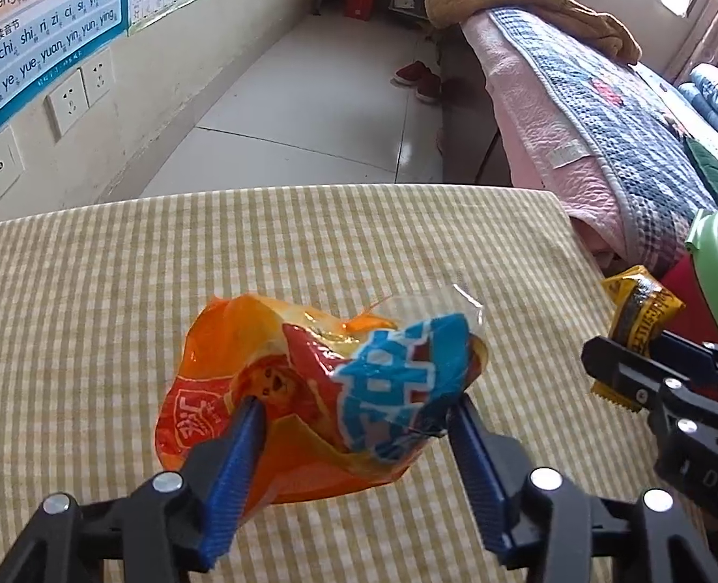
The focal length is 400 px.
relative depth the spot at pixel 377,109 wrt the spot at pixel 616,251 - 37 in
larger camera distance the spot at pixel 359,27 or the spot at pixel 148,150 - The spot at pixel 359,27
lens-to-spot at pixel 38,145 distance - 18 in
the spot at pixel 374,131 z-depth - 46 in
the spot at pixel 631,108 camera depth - 23 in
